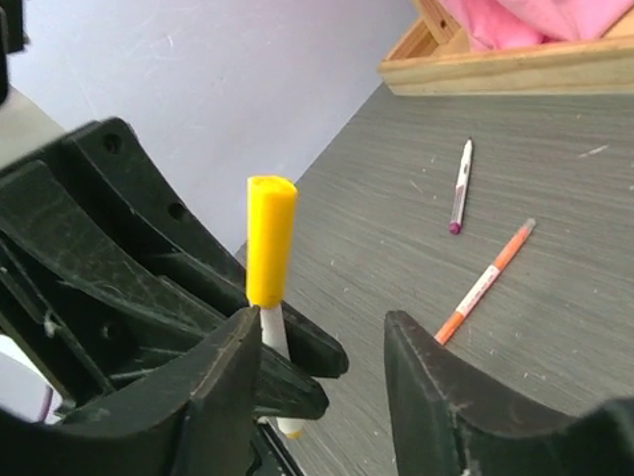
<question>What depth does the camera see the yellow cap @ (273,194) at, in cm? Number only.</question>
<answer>13.0</answer>
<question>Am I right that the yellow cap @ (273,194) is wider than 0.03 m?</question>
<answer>No.</answer>
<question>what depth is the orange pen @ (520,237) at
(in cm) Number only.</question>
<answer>43.8</answer>
